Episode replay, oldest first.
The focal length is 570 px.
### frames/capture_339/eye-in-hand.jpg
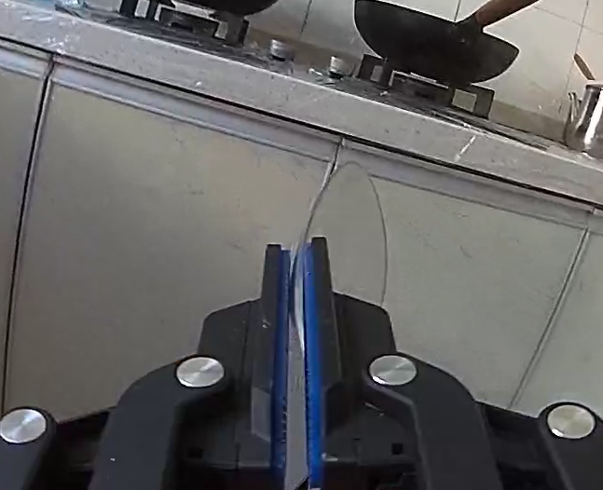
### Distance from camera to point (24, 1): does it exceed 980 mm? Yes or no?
No.

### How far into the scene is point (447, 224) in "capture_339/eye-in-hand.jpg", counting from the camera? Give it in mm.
Approximately 760 mm.

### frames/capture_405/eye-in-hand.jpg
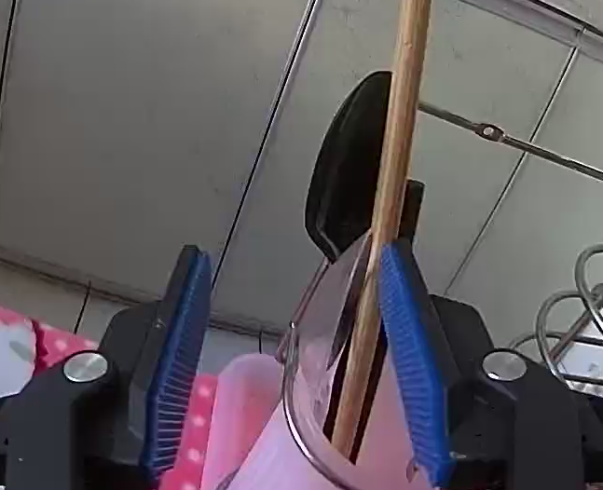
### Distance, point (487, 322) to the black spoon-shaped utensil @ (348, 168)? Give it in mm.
Approximately 1009 mm.

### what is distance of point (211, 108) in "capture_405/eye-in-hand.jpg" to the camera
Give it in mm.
Approximately 767 mm.

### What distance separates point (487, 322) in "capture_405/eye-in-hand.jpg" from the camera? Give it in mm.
Approximately 1077 mm.

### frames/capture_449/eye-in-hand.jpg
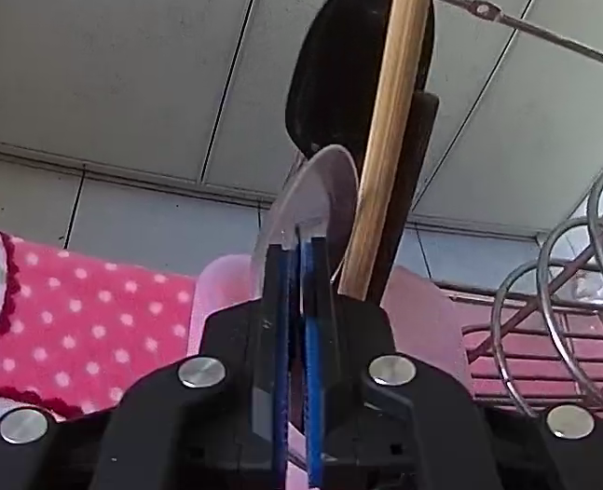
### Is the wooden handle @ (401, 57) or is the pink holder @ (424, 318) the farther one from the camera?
The pink holder.

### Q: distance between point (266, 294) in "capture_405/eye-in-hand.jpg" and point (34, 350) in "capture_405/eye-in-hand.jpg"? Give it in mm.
Approximately 687 mm.

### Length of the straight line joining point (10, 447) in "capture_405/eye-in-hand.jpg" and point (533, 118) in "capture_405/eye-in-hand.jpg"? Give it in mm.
Approximately 868 mm.

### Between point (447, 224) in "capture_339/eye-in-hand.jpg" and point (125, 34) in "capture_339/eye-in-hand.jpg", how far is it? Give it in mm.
Approximately 488 mm.

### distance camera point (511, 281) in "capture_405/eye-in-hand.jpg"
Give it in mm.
Approximately 1013 mm.

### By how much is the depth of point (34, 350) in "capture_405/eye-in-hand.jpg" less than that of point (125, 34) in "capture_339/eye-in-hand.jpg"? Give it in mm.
341 mm.

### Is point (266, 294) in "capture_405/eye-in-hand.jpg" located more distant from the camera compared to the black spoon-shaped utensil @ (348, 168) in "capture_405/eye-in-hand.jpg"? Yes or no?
Yes.

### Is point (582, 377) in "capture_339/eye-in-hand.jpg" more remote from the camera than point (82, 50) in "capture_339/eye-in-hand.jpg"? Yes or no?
Yes.

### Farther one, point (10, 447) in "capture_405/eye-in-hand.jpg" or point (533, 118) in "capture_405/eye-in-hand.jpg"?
Point (533, 118) in "capture_405/eye-in-hand.jpg".

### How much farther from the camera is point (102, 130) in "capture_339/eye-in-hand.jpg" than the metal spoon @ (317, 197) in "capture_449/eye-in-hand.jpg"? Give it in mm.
580 mm.

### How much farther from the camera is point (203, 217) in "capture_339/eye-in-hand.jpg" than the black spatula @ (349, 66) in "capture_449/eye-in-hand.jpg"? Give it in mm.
632 mm.

